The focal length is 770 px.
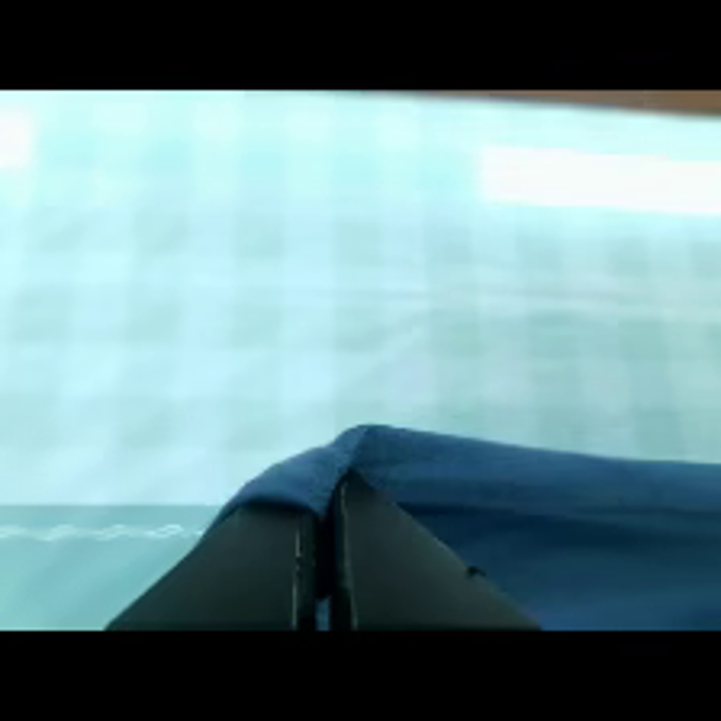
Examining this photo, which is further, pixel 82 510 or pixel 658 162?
pixel 658 162

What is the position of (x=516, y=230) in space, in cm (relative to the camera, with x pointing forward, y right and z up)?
(64.6, 15.1, 11.9)

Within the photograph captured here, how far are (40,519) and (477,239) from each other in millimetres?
397

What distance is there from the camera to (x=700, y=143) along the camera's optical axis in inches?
27.44

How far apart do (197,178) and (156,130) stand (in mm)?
56

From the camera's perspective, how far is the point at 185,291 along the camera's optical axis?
1.939 feet

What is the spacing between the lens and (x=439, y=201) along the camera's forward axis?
644 millimetres

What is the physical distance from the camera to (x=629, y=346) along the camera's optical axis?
2.043 ft

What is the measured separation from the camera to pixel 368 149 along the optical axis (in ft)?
2.136

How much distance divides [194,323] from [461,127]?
0.291 metres

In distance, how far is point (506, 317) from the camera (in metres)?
0.620

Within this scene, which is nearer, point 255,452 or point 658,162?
point 255,452

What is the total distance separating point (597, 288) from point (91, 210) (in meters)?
0.411

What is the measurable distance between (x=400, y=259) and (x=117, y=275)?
22.3 cm

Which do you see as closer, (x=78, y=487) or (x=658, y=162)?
(x=78, y=487)

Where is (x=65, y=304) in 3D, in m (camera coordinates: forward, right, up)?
(0.571, -0.199, 0.051)

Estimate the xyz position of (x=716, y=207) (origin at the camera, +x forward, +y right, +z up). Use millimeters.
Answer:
(683, 336, 146)

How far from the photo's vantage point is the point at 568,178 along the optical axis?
0.668m

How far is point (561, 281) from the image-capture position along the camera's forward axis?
63.7 cm

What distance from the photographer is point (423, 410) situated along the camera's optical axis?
58.2 centimetres

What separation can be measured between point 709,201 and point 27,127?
582 millimetres
